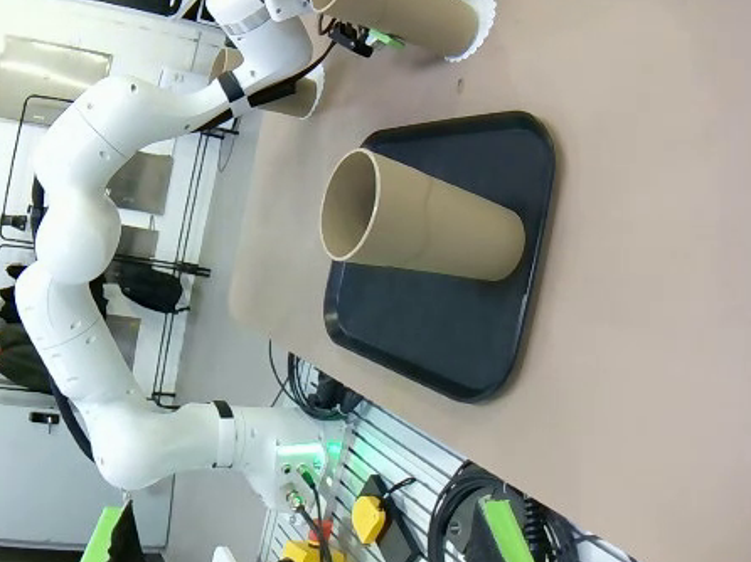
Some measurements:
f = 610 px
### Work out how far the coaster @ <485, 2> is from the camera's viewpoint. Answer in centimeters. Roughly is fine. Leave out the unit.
55

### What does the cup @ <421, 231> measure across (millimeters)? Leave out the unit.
74

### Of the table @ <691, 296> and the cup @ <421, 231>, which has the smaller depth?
table

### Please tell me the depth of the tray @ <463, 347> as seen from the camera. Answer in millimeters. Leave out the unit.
548

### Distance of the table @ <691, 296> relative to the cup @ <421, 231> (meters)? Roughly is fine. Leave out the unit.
0.20

